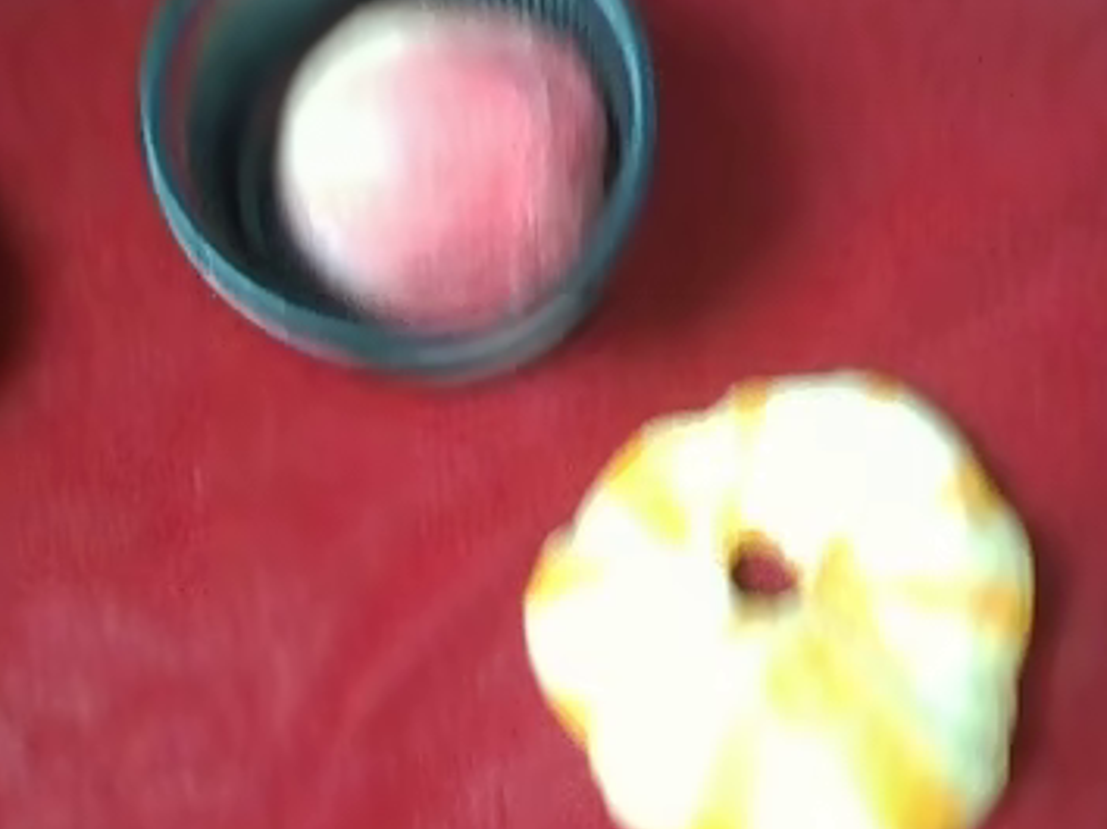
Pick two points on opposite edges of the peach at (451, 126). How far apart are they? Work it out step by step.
Actual span ≈ 6.6 cm
Edge pixels: (377, 314), (500, 6)
Apparent span = √((500 − 377)² + (314 − 6)²) = 332 px
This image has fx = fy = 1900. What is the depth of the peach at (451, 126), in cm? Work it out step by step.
Distance = focal length × actual span / apparent span = 1900 × 6.6 / 332 = 37.8 cm
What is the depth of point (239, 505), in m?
0.427
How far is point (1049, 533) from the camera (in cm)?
43.3
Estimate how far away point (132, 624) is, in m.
0.426
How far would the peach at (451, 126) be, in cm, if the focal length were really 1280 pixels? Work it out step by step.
Distance = focal length × actual span / apparent span = 1280 × 6.6 / 332 = 25.4 cm
